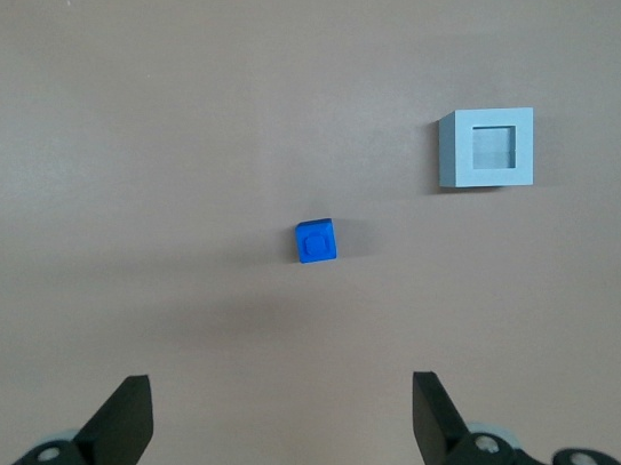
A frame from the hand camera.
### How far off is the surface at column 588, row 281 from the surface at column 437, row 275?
20.7 cm

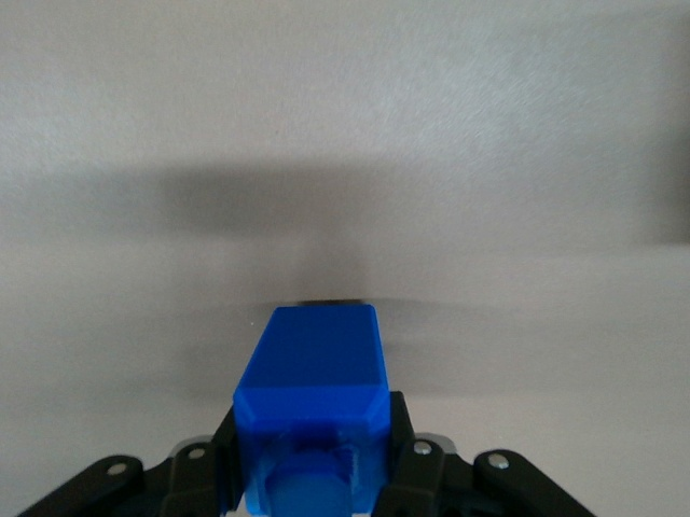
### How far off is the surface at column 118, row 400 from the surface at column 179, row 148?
13.2 cm

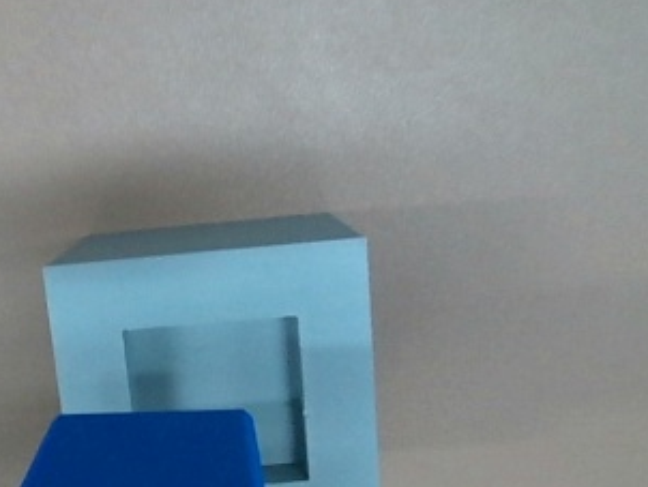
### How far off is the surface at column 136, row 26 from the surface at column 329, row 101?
7.3 cm

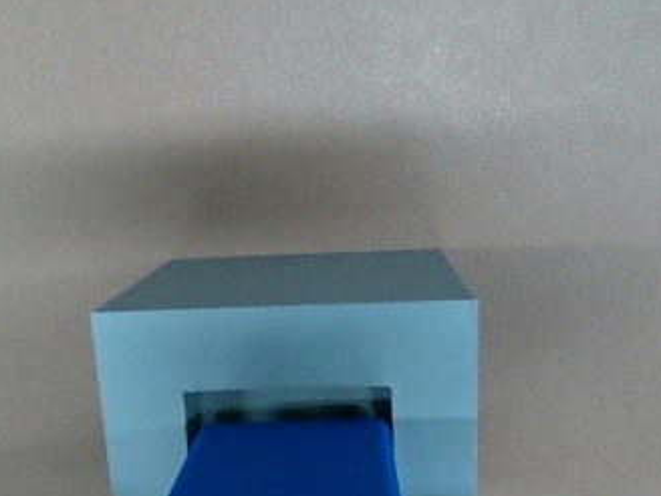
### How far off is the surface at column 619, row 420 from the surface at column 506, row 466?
4.2 cm

